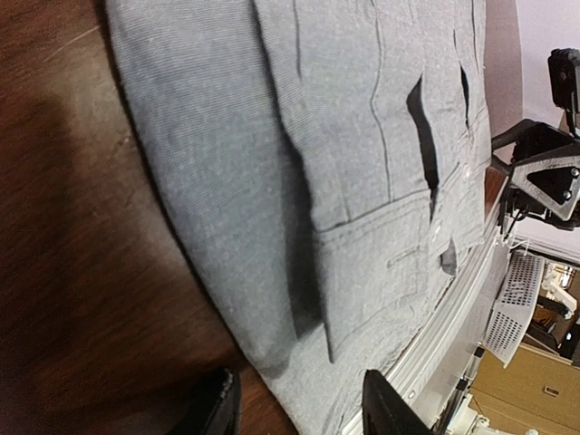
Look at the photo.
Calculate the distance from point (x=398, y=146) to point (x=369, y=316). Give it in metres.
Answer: 0.064 m
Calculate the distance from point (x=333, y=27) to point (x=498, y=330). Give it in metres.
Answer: 0.865 m
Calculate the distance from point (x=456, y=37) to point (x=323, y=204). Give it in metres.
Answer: 0.154 m
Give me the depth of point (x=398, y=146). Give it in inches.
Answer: 3.8 in
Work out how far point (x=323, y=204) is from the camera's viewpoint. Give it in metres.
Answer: 0.079 m
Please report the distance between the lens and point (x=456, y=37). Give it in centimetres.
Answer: 14.2 cm
